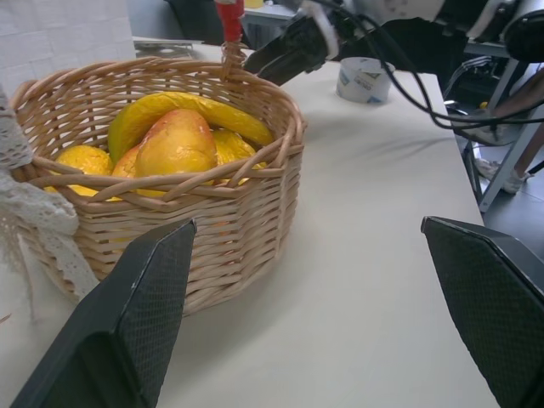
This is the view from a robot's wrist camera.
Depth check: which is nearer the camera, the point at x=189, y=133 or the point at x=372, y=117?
Closer: the point at x=189, y=133
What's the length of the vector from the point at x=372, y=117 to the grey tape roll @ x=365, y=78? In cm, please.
~6.4 cm
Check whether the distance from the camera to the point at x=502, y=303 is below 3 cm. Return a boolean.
false
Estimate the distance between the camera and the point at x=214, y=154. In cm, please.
About 22.3 cm.
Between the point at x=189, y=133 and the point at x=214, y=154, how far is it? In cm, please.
Approximately 2.1 cm.
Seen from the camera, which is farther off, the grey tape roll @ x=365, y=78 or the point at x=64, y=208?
Farther: the grey tape roll @ x=365, y=78
